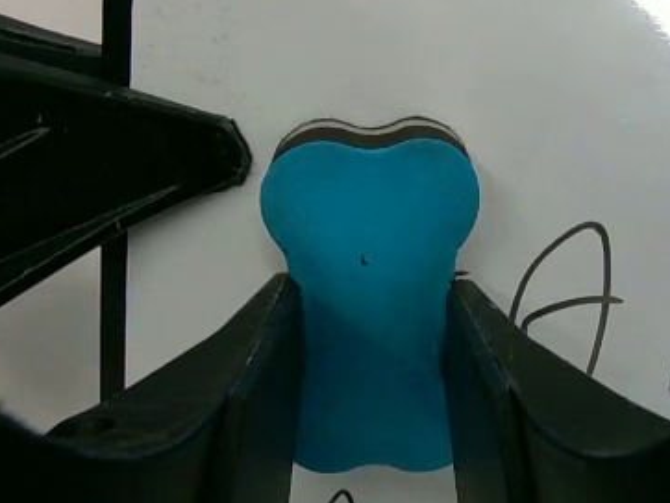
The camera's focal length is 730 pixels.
Measure how far the blue eraser near (365,278) and point (163,95) are from each other. In m, please. No need to be exact. 0.06 metres
Measure how far point (446,404) and point (265,54) are from each other. In m, please. No need to be exact. 0.08 metres
Measure how far point (39,387) and point (345,217) are from each other. In m, please. No need to be exact. 0.23 metres
Measure how far point (409,200) and point (319,357) are from each other. In m, please. No need to be exact. 0.04 metres
What's the depth of point (265,54) in this frame? In m, please. No need to be exact. 0.14 metres
Between point (39,387) and point (409,200), which is nearer the lens? point (409,200)
